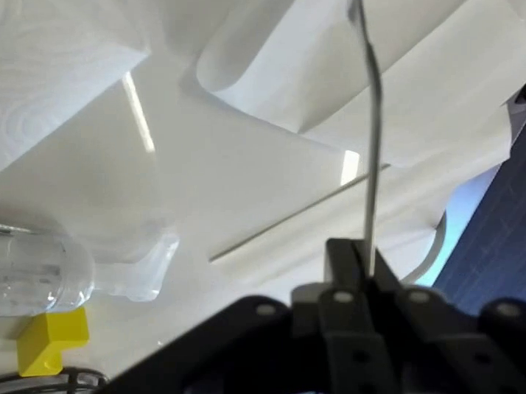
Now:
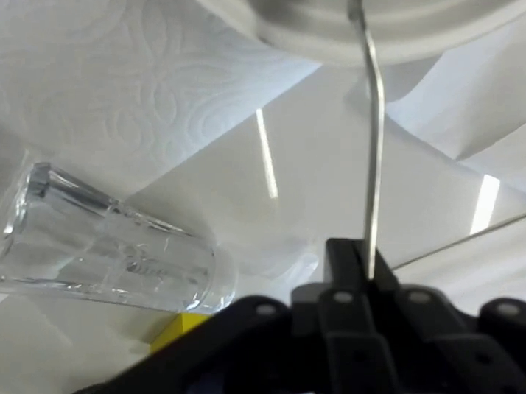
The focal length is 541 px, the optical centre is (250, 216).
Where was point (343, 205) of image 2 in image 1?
[201, 184]
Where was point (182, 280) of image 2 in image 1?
[32, 282]
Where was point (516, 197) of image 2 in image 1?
[357, 160]
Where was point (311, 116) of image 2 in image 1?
[147, 104]
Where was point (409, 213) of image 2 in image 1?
[262, 184]
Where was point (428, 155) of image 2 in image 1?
[271, 130]
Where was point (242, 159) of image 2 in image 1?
[80, 152]
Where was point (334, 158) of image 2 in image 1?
[178, 142]
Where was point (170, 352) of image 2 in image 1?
on the gripper
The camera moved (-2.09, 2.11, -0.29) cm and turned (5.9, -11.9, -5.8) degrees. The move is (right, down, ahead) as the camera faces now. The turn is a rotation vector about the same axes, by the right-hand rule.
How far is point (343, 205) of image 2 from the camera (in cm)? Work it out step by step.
In image 1: (201, 184)
Lens distortion: small
With the camera's turn undone = (201, 184) rotated by (-5.9, 11.9, 5.8) degrees = (314, 241)
Shift in y = 241 - 205 = 36 px
Pixels from centre = 241 - 216 = 25 px
Depth = (focal length * move down - pixels from centre * move ahead) / shift = (541 * 2.11 - 25 * (-0.29)) / 36 = (1141.51 - (-7.25)) / 36 = 1148.76 / 36 = 31.9 cm
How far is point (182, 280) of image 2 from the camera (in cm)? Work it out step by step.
In image 1: (32, 282)
Lens distortion: small
With the camera's turn undone = (32, 282) rotated by (-5.9, 11.9, 5.8) degrees = (144, 318)
Shift in x = 144 - 182 = -38 px
Pixels from centre = 144 - 250 = -106 px
Depth = (focal length * move right - pixels from centre * move ahead) / shift = (541 * (-2.09) - (-106) * (-0.29)) / (-38) = (-1130.69 - 30.74) / (-38) = -1161.43 / (-38) = 30.6 cm
